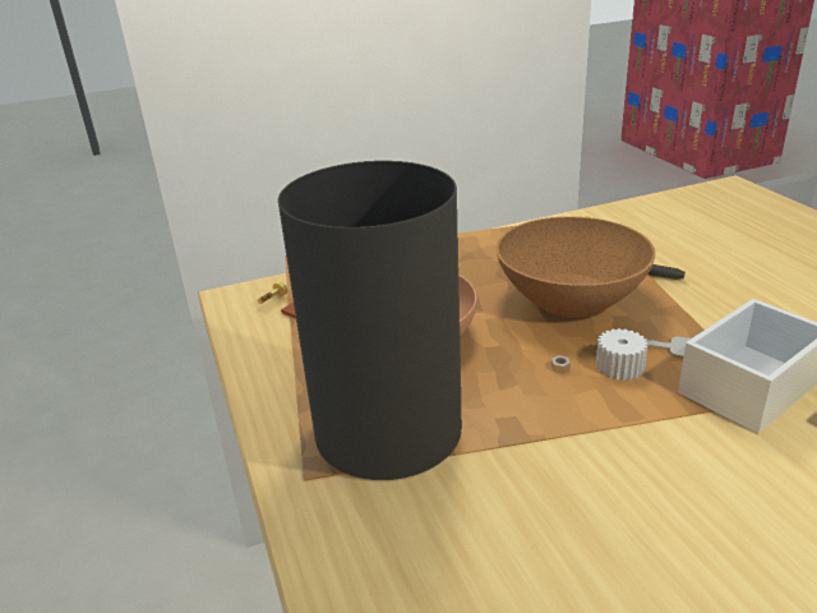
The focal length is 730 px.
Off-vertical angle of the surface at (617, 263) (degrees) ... 38°
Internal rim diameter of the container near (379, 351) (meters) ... 0.101 m
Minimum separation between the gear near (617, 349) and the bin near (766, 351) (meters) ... 0.030 m
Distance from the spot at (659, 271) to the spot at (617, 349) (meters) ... 0.164 m
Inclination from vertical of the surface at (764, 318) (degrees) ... 0°
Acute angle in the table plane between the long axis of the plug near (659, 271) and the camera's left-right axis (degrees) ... 29°
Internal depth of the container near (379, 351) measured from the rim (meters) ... 0.173 m
